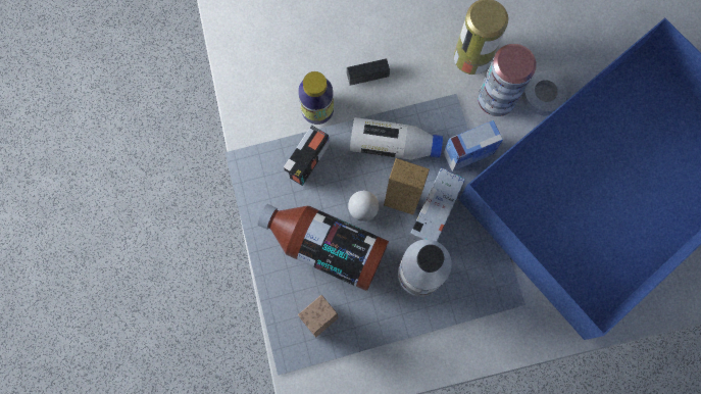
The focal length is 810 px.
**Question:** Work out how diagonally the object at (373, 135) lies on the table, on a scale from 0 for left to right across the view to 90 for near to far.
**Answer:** roughly 8 degrees

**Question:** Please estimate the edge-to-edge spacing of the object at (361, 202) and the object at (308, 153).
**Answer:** roughly 65 mm

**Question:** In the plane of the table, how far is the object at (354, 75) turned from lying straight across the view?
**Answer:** roughly 14 degrees

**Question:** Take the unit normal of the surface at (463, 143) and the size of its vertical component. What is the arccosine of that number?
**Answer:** roughly 0 degrees

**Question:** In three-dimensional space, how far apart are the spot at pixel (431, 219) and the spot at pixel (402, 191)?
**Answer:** roughly 65 mm

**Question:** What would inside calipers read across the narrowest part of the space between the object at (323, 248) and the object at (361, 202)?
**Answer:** roughly 14 mm

